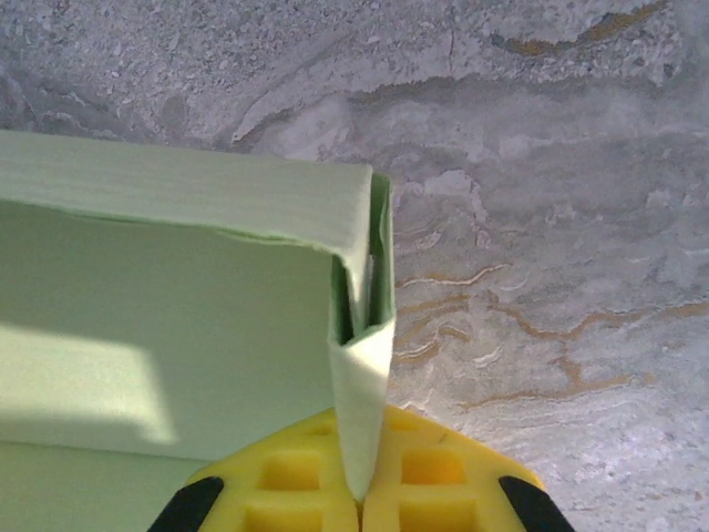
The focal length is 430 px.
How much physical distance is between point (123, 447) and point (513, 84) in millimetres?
158

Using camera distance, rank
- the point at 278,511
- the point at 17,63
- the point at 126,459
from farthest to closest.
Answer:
the point at 17,63, the point at 126,459, the point at 278,511

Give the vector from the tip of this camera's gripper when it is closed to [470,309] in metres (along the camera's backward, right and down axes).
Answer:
(-0.026, 0.030, -0.024)

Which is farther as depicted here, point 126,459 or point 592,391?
point 126,459

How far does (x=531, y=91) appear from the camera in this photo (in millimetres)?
112

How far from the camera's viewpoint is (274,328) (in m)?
0.115

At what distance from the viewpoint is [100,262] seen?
111mm

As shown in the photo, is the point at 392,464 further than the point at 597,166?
No

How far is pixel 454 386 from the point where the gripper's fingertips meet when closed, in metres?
0.038

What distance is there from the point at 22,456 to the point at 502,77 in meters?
0.186

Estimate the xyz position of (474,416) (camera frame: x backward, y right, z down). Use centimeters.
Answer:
(-12.0, 3.3, 4.2)

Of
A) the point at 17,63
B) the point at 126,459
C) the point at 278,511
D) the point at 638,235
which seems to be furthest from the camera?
the point at 17,63

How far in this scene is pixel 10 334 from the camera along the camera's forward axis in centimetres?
12.1

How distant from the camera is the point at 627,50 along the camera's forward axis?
0.346ft

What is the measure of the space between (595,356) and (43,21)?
212 millimetres

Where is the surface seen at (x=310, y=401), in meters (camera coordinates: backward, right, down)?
(-0.120, -0.013, 0.038)

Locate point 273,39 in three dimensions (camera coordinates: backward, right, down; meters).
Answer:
(-0.131, -0.025, -0.069)

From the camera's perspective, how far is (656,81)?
10.4 centimetres

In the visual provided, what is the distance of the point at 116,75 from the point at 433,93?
0.109 metres

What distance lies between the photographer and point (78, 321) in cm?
11.7

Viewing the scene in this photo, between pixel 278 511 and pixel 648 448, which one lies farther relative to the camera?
pixel 648 448

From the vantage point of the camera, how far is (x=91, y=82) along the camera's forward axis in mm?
151

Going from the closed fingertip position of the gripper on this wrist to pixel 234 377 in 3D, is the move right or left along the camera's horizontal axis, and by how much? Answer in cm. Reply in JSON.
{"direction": "left", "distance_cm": 3.5}

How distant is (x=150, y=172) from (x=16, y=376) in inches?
3.66

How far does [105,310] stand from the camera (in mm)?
115

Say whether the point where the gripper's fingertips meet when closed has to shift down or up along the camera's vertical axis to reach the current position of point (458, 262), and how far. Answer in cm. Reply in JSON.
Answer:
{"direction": "up", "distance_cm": 3.7}
